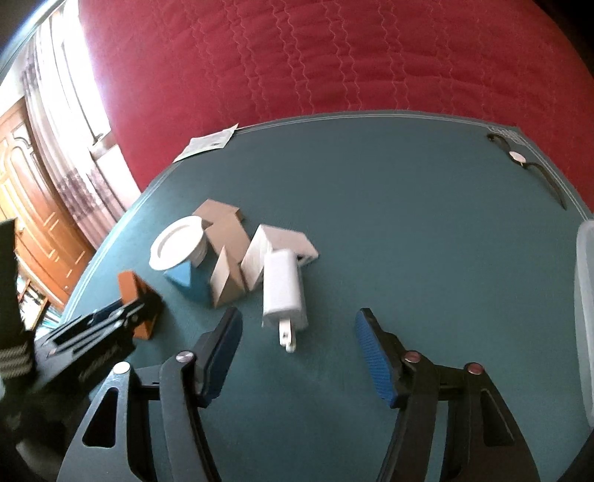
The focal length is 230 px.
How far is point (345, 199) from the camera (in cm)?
21.0
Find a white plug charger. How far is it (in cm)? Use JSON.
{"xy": [283, 303], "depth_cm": 11.9}
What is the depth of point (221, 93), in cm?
41.6
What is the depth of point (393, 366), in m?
0.070
